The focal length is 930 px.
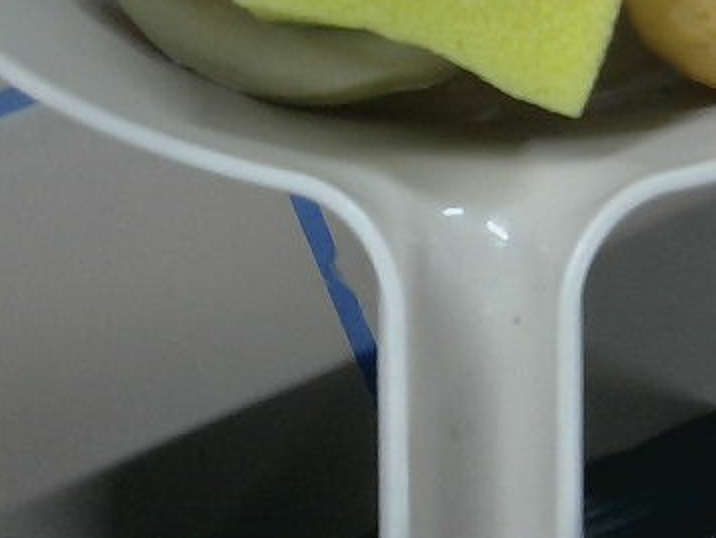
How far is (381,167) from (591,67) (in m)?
0.039

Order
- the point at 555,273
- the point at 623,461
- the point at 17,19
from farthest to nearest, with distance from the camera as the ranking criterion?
the point at 623,461 > the point at 17,19 > the point at 555,273

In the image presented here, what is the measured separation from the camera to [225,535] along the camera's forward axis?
1.259ft

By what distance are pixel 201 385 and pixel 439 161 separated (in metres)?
0.245

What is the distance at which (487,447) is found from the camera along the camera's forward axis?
5.37 inches

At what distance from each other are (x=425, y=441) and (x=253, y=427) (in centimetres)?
25.6

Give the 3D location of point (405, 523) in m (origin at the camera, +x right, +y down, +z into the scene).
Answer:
(0.007, 0.037, 0.134)

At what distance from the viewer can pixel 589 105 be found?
189mm

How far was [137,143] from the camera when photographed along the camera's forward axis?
15.0cm

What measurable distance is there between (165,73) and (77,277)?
0.221 metres

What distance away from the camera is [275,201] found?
1.250 feet

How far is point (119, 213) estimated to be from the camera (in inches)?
15.02

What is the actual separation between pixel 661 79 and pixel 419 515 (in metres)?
0.107

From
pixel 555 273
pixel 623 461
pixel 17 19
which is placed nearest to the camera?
pixel 555 273

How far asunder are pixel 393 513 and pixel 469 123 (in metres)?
0.083

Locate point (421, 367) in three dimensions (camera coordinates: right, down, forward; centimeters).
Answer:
(0.9, 1.4, 13.6)

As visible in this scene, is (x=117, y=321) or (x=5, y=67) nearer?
(x=5, y=67)

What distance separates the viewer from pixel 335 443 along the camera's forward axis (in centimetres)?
38.3

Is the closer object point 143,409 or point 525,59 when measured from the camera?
point 525,59

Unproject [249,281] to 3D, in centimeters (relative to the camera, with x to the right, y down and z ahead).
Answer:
(-4.4, 0.5, 38.2)

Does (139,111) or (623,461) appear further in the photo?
(623,461)

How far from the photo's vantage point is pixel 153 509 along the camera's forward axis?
38.4 centimetres

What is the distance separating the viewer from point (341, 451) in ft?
1.257
